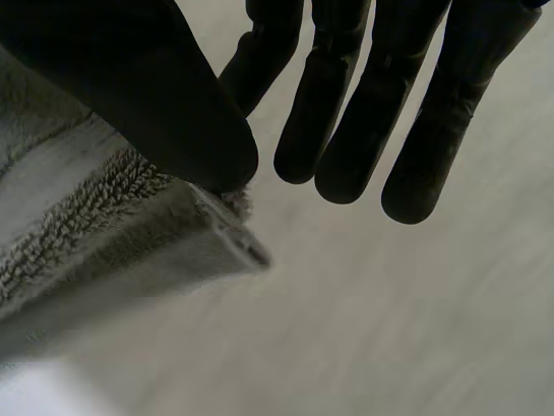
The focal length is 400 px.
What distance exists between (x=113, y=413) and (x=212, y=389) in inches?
5.64

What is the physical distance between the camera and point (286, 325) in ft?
1.79

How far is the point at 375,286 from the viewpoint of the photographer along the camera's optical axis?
1.770ft

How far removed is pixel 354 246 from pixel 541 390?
0.30m

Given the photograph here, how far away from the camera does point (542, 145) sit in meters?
0.54

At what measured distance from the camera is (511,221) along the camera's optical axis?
535 mm

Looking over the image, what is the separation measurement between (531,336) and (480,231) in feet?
0.49

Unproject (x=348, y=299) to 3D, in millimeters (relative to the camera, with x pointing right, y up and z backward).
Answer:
(97, -124, -542)

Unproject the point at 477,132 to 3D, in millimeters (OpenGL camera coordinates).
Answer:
(281, 106, -556)

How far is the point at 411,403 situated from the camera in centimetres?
51.5

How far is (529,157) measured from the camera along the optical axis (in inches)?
21.38

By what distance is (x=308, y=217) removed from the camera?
0.56 m

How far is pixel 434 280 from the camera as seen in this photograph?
53.3 centimetres

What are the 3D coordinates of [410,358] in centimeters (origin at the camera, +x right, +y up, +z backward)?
(17.6, -19.9, -52.2)

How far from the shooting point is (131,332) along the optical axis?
1.884ft

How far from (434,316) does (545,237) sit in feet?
0.60

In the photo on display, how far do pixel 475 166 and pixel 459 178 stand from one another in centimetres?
2.7

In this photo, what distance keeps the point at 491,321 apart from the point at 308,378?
0.25 m
